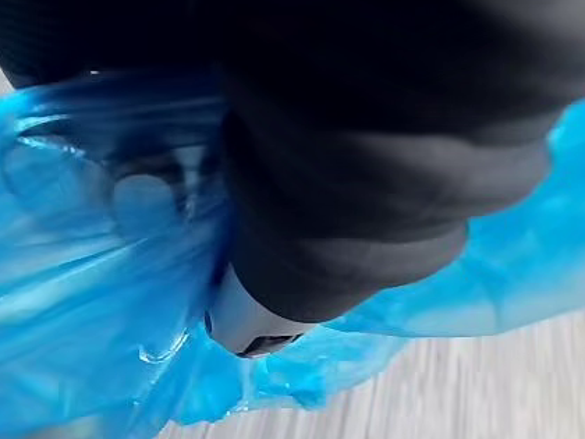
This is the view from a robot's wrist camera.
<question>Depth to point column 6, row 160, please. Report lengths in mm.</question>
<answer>around 87 mm</answer>
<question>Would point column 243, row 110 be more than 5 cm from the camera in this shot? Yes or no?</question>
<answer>yes</answer>
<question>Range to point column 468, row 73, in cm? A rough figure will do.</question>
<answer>around 5 cm</answer>
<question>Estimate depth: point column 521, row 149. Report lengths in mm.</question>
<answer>around 66 mm</answer>
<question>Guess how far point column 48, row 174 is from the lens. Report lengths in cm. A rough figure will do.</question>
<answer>around 9 cm</answer>
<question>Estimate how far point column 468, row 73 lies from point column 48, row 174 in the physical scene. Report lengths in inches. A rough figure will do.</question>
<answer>around 3 in</answer>
